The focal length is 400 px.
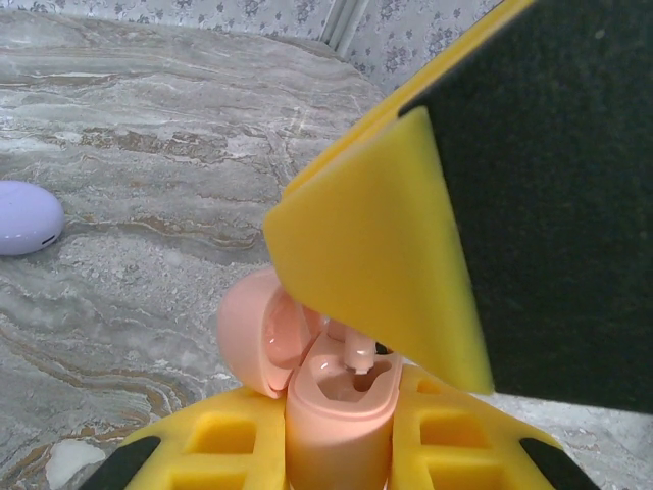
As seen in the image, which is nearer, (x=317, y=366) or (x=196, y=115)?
(x=317, y=366)

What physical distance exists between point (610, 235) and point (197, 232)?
0.28 meters

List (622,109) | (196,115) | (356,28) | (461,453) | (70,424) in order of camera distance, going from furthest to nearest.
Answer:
(356,28)
(196,115)
(70,424)
(461,453)
(622,109)

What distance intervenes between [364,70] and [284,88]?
0.31 m

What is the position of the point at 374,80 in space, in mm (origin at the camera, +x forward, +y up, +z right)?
(758, 314, 82)

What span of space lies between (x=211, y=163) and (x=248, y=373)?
0.31 metres

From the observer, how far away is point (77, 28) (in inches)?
16.03

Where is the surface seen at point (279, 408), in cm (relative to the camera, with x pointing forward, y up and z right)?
(7.0, -2.9, -0.9)

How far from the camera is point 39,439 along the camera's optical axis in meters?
0.17

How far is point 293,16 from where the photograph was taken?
679 mm

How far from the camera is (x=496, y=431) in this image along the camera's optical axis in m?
0.06

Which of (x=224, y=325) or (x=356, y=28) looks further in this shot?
(x=356, y=28)

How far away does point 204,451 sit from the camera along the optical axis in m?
0.07

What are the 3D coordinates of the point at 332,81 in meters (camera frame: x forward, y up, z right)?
(0.600, 0.247, 0.001)

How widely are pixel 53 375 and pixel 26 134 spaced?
0.629ft

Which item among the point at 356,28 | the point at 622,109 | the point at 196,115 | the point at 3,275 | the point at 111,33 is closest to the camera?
the point at 622,109

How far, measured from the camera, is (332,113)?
1.719 feet

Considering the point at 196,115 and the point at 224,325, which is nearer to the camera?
the point at 224,325

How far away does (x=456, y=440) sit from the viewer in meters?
0.07

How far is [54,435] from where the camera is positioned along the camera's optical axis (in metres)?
0.18

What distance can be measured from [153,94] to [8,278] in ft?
0.78

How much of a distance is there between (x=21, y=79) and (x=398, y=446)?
1.335ft

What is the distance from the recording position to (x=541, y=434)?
2.48 inches
